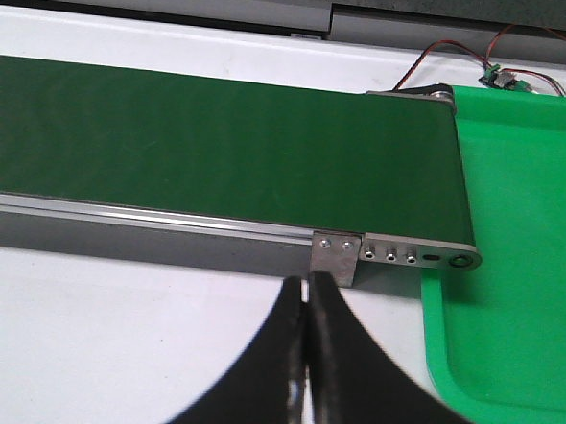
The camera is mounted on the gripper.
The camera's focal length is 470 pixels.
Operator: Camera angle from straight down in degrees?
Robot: 36
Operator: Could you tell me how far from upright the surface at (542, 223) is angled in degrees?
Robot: 89
